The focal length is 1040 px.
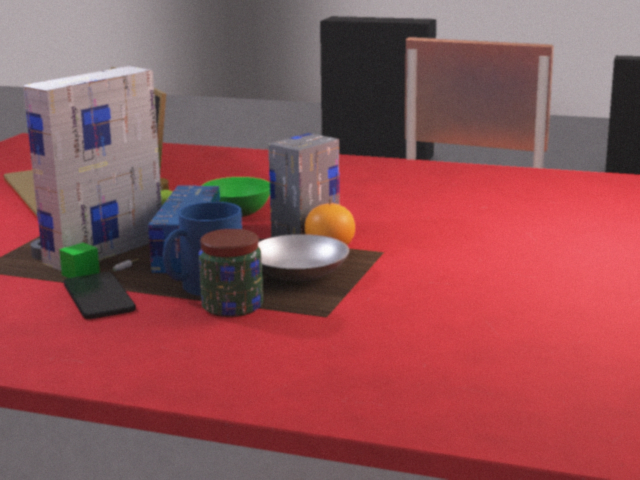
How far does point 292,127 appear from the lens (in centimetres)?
568.4

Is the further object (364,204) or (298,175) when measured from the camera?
(364,204)

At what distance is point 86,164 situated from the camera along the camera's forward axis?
154.4 cm

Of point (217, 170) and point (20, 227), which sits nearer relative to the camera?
point (20, 227)

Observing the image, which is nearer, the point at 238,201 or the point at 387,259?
the point at 387,259

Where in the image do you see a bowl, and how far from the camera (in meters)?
(301, 256), 1.581 meters

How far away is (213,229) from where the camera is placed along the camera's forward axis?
142.8cm

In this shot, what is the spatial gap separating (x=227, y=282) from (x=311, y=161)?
32.8 centimetres

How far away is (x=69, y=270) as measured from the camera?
1527 millimetres

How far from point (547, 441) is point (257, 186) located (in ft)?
2.957

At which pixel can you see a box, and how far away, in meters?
[301,180], 1.612 meters

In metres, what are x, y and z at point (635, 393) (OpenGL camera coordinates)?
(0.354, -0.172, -1.170)

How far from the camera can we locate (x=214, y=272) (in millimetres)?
1365

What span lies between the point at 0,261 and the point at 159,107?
1.330ft

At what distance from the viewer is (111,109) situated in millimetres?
1559

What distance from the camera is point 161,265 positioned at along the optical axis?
1543 millimetres

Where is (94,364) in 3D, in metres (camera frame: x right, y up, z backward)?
(-0.272, -0.150, -1.261)

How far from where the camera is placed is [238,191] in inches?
73.25

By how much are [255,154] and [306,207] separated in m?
0.594
